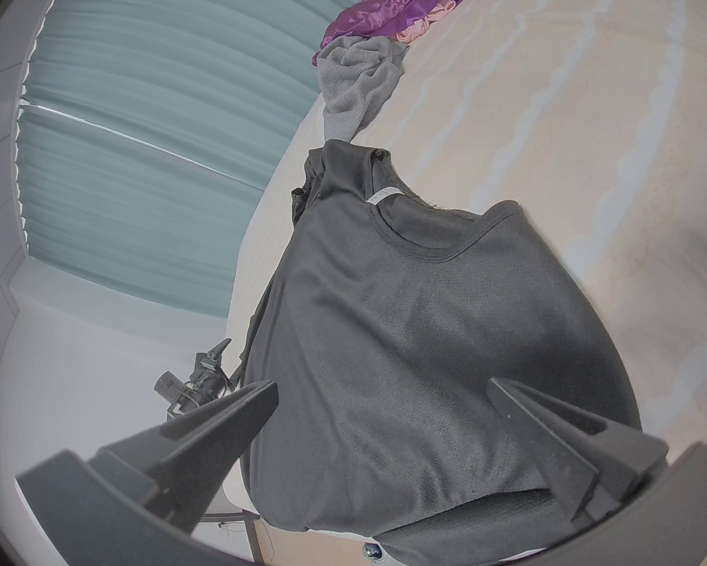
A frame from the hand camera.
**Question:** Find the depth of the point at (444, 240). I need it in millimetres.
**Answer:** 143 mm.

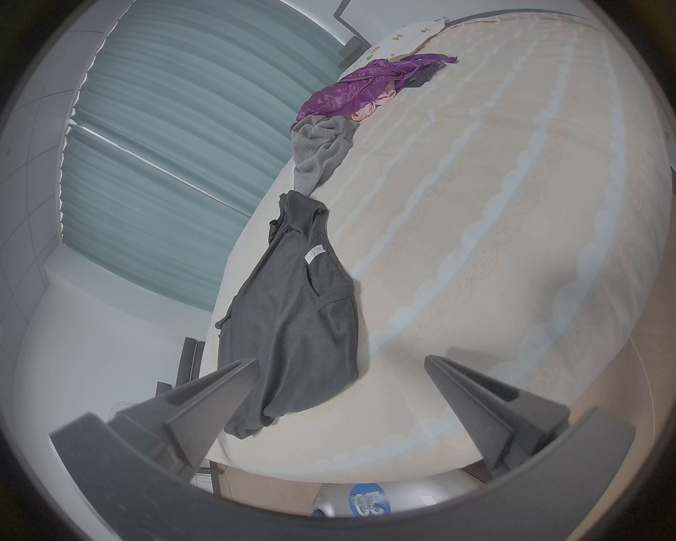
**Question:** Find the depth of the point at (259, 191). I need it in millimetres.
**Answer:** 1483 mm.

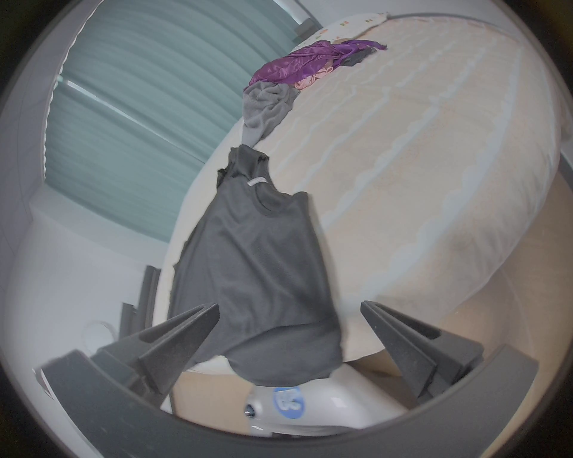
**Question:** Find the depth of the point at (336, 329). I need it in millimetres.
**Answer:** 105 mm.

